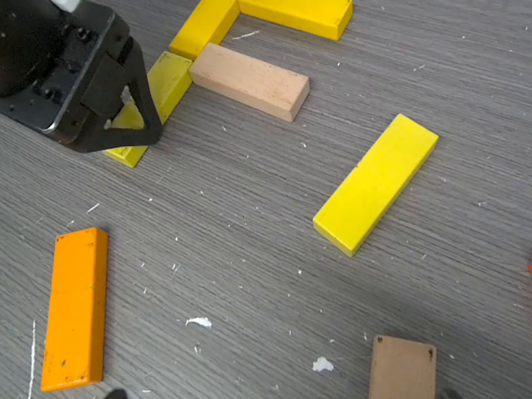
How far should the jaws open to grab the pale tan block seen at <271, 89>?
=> 3.3 centimetres
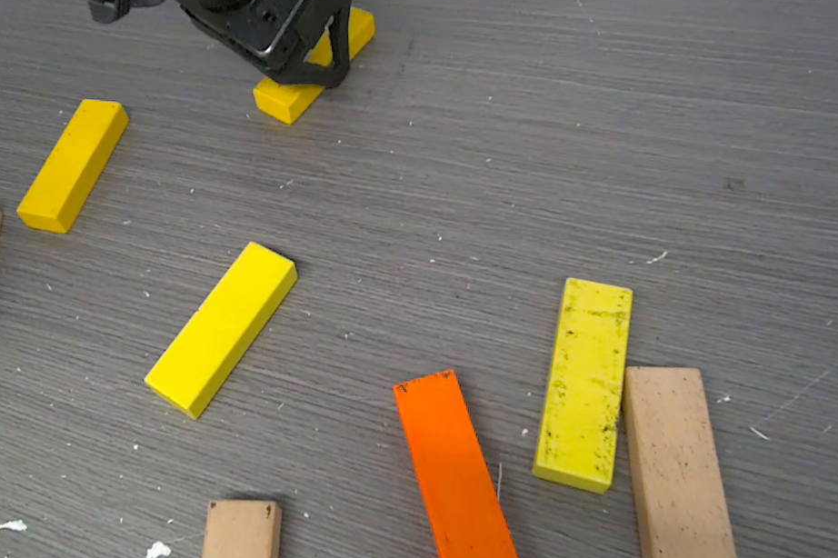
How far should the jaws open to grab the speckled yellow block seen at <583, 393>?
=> 3.0 centimetres
